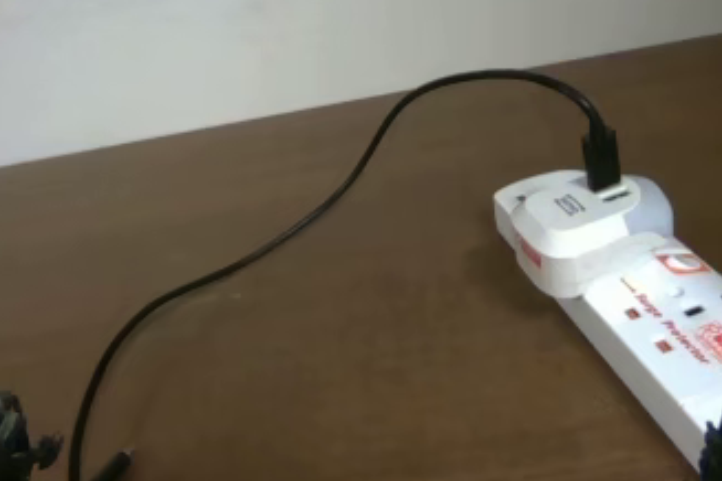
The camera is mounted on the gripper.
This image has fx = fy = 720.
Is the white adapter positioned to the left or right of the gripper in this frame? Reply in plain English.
To line up with the white adapter, the gripper must shift right.
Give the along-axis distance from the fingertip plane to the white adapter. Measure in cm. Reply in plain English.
Moving straight along its axis, the tool tip reaches the level of the white adapter after 16.0 centimetres.
